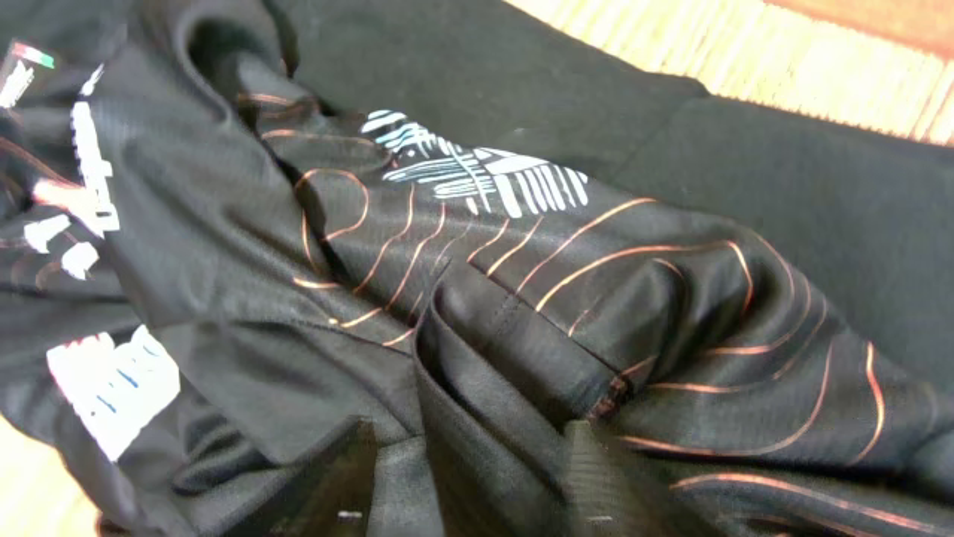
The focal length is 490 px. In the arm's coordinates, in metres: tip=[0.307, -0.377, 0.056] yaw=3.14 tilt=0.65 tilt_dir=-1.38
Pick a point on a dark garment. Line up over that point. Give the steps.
Dark garment: at (495, 349)
Going straight down, the gripper lands at: (482, 433)
Error right in the image ≈ 0.002 m
Error up in the image ≈ 0.019 m
Image right, in the arm's axes = (cos(yaw), sin(yaw)) = (cos(3.14), sin(3.14)) = (-1.000, 0.002)
Image up, in the arm's axes = (-sin(yaw), cos(yaw)) = (-0.002, -1.000)
Move = error right * image right + error up * image up = 0.002 * (-1.000, 0.002) + 0.019 * (-0.002, -1.000) = (-0.002, -0.019) m
Target = tip + move = (0.307, -0.377) + (-0.002, -0.019) = (0.305, -0.396) m
Length of the move = sqrt((-0.002)^2 + (-0.019)^2) = 0.019 m
Lined up to begin with (within 0.02 m)? 0.019 < 0.02, so yes
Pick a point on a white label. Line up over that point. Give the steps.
White label: at (117, 381)
Going straight down, the gripper lands at: (482, 433)
Error right in the image ≈ -0.122 m
Error up in the image ≈ 0.009 m
Image right, in the arm's axes = (cos(yaw), sin(yaw)) = (cos(3.14), sin(3.14)) = (-1.000, 0.002)
Image up, in the arm's axes = (-sin(yaw), cos(yaw)) = (-0.002, -1.000)
Move = error right * image right + error up * image up = -0.122 * (-1.000, 0.002) + 0.009 * (-0.002, -1.000) = (0.122, -0.009) m
Target = tip + move = (0.307, -0.377) + (0.122, -0.009) = (0.429, -0.386) m
Length of the move = sqrt(0.122^2 + (-0.009)^2) = 0.122 m
Lined up to begin with (within 0.02 m)? 0.122 >= 0.02, so no
